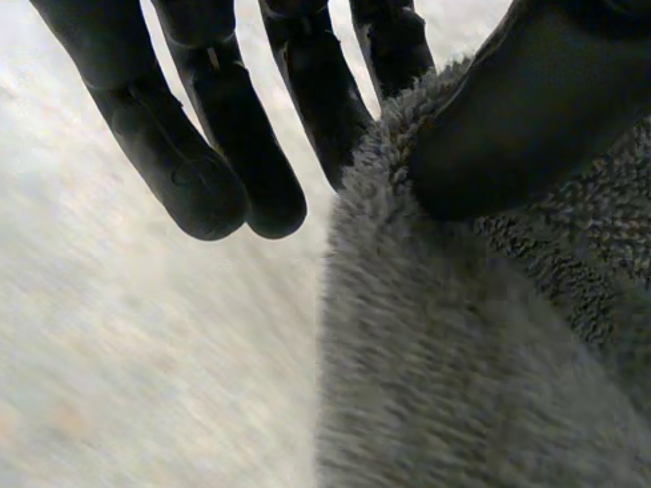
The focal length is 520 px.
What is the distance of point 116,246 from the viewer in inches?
24.58

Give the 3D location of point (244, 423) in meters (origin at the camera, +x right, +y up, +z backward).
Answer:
(-0.092, -0.205, -0.604)

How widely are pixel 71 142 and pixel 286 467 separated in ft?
1.51

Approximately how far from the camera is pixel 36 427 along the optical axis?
1.850 ft

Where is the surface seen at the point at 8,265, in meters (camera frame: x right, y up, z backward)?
(-0.350, -0.024, -0.598)

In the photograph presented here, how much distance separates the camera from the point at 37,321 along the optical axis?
59.0 centimetres

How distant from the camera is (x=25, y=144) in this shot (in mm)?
632

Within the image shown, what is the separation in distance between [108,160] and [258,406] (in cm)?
34.5

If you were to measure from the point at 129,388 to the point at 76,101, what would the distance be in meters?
0.35

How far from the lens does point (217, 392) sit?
23.86 inches

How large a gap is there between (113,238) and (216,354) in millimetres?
181

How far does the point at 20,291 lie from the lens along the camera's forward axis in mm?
593

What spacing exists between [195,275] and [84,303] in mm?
123

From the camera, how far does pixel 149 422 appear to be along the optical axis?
585 millimetres

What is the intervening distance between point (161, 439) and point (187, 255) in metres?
0.21

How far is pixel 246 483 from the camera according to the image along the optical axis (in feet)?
1.93

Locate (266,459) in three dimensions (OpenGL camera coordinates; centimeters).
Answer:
(-6.6, -24.6, -59.9)

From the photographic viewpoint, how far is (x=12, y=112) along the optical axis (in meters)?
0.64
